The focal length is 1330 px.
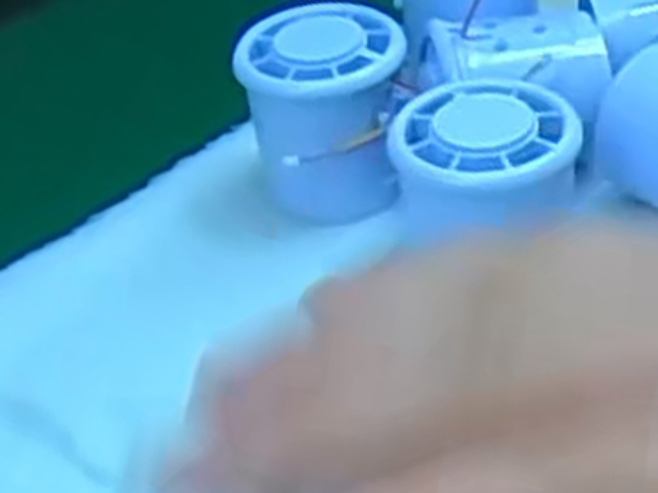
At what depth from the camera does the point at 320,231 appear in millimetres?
445

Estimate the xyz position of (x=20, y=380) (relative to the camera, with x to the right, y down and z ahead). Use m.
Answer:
(-0.095, 0.041, 0.417)

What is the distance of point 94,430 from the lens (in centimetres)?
39.6

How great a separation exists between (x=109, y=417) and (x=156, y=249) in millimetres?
76

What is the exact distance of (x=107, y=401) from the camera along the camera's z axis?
15.95 inches

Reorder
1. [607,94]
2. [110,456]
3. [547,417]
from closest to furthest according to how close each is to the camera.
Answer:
[547,417]
[110,456]
[607,94]

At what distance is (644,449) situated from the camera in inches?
6.06

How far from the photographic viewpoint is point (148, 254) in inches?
17.90

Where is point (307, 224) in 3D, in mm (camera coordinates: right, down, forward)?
(-7, -7, 451)

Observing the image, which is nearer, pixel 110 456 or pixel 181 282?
pixel 110 456

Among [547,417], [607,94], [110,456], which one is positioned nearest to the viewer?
[547,417]

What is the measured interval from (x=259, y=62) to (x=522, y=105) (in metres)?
0.09

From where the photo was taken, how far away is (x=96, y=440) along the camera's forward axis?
1.289 ft

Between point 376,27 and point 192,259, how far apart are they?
0.10 metres

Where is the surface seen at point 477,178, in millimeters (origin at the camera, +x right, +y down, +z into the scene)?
(42, -19, 374)

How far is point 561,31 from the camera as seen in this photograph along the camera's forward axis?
441 millimetres

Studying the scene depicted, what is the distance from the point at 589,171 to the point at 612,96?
0.083 ft

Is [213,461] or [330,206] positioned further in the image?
[330,206]

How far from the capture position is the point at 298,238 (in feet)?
1.46

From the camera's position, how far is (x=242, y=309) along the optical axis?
0.43m

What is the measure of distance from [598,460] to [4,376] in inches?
11.67

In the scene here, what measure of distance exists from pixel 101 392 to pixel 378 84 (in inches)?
5.16

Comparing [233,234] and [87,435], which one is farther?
[233,234]
